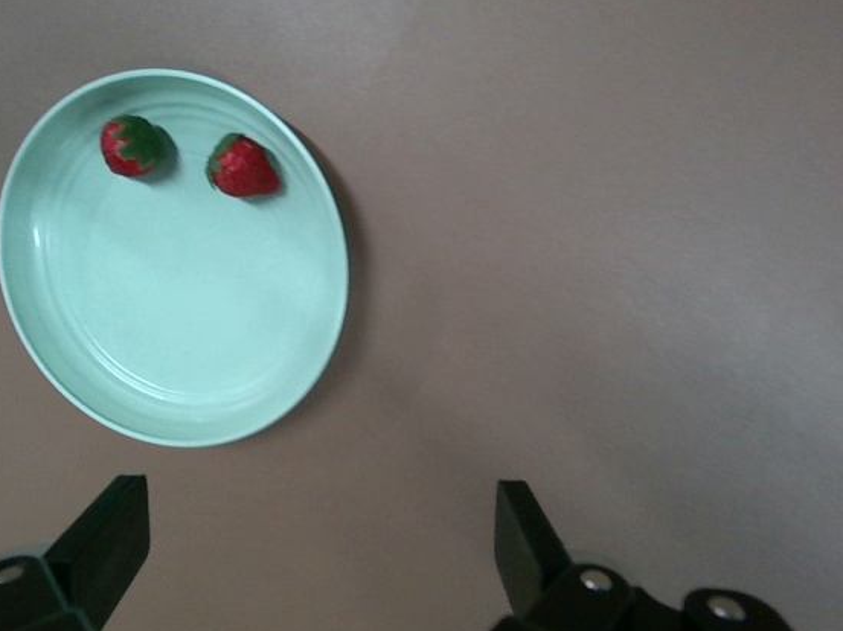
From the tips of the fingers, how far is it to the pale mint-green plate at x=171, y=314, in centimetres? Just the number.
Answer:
20.2
